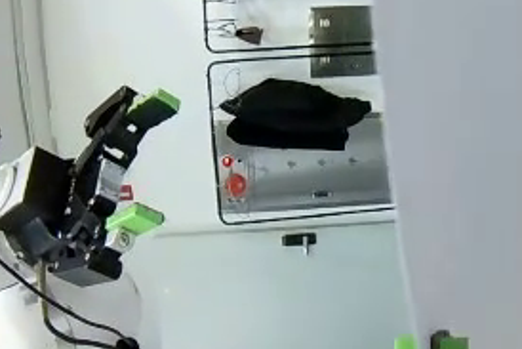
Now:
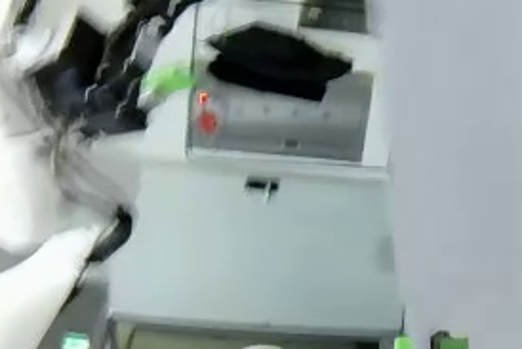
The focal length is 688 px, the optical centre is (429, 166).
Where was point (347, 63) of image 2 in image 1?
[366, 106]
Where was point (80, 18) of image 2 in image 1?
[43, 150]
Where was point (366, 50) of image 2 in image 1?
[379, 90]
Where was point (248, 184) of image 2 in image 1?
[285, 241]
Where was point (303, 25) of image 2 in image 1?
[316, 75]
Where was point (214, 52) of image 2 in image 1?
[230, 116]
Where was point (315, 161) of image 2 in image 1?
[347, 208]
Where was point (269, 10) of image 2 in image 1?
[279, 66]
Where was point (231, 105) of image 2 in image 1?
[256, 165]
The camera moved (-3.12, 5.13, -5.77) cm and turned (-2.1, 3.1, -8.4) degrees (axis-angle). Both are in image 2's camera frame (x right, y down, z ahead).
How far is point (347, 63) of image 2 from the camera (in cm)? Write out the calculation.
Match in image 1: (366, 106)
Lens distortion: small
Without the rotation = (366, 106) rotated by (2.1, -3.1, 8.4) degrees = (339, 69)
Shift in x = 339 - 347 = -8 px, too small to triangulate
Estimated depth: about 397.0 cm
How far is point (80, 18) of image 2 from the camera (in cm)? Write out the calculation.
Match in image 1: (43, 150)
Lens distortion: too large to triangulate
Estimated depth: about 49.9 cm
